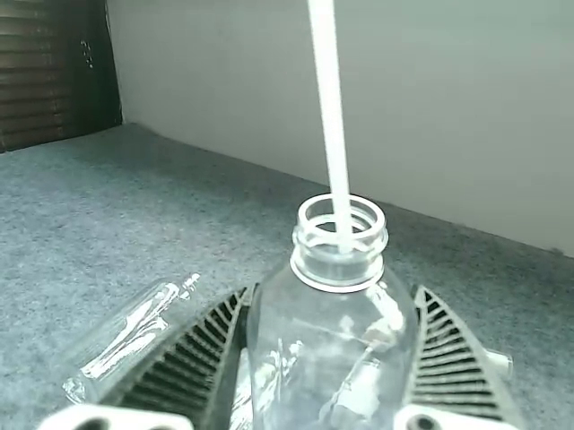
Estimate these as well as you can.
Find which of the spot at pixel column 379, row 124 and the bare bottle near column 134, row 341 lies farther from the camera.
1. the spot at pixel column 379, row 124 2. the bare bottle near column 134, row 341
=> 1
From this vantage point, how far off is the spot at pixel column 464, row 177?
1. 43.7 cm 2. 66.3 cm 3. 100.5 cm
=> 1
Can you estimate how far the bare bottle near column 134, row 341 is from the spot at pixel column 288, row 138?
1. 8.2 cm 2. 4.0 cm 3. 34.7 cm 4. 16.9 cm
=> 3
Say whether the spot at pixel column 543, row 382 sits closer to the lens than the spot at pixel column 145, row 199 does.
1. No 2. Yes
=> 2
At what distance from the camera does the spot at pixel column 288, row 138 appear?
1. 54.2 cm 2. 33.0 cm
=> 1
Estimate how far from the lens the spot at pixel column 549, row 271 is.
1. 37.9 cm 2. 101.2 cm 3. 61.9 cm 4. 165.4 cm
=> 1
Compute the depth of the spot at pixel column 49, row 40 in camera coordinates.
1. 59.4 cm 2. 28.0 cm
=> 1
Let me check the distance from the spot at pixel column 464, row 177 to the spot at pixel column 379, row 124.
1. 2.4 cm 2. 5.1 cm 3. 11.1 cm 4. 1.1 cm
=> 3
